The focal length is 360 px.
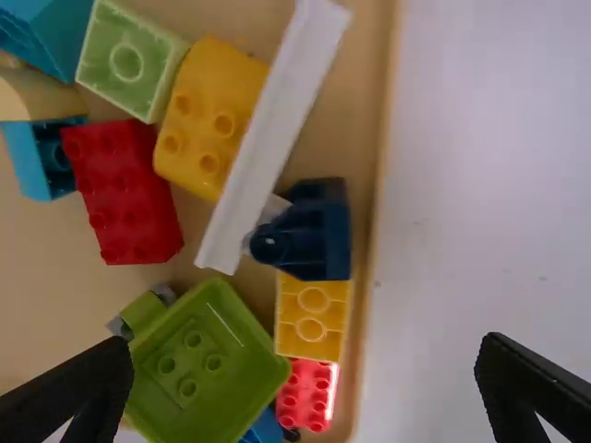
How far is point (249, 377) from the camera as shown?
17.3cm

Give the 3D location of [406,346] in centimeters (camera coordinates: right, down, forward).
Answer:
(5.4, 6.4, 18.8)

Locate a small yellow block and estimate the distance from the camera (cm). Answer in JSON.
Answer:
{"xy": [313, 318], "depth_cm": 15.9}

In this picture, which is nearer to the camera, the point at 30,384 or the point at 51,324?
the point at 30,384

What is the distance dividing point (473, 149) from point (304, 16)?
3.45 inches

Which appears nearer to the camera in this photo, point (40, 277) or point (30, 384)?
point (30, 384)

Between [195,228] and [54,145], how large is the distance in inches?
2.64

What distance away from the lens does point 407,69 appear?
5.50 inches

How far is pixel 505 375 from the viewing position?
8.2 centimetres

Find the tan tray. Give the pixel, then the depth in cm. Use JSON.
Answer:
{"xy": [46, 296], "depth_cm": 21.5}

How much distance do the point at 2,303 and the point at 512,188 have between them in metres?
0.290

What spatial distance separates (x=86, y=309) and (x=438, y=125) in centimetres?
21.7

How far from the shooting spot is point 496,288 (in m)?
0.167

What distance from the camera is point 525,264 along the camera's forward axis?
0.528 feet

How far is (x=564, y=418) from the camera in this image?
6.5 cm

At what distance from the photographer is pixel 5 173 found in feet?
0.614

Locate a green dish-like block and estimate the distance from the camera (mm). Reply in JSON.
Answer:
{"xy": [203, 360], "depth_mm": 168}

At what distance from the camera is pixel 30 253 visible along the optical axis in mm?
206

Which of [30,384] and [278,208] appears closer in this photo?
[30,384]

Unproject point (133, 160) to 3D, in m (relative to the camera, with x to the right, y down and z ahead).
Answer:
(-0.070, -0.027, 0.147)
